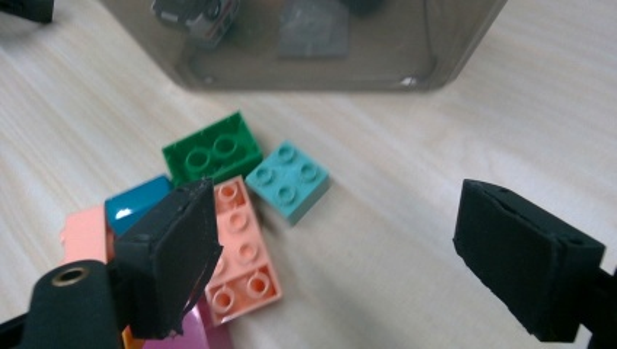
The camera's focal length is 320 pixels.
[request] Give your best guess for how wide the teal brick at (288,179) is. (Unit: cm) Answer in a sentence.
[reply] I'd put it at 3.4 centimetres.
[request] Which is farther from the spot the photo was taken from, the green brick at (213,151) or the long salmon brick at (243,255)? Tell me briefly.
[reply] The green brick, by depth.
